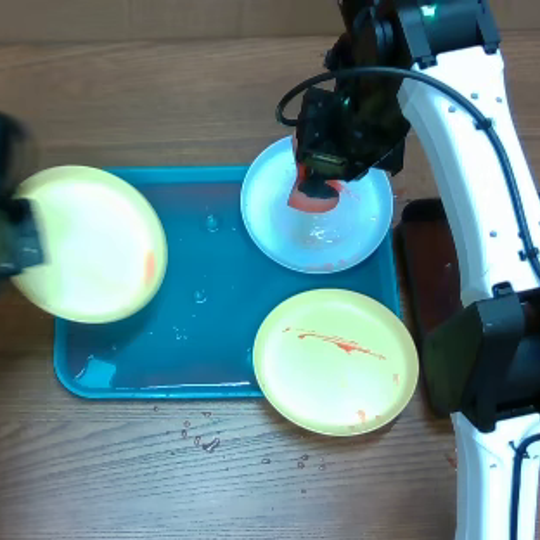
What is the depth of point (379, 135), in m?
0.693
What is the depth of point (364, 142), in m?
0.707
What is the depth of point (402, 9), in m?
0.566
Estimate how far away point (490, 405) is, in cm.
57.0
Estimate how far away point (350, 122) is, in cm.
69.7
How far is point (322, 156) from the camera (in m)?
0.729
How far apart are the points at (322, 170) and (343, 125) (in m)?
0.056
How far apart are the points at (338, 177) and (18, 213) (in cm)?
31.0
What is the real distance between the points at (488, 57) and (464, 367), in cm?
21.9
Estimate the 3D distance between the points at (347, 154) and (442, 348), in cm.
23.1
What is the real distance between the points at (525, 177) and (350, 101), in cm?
19.8
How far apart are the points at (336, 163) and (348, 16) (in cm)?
13.0
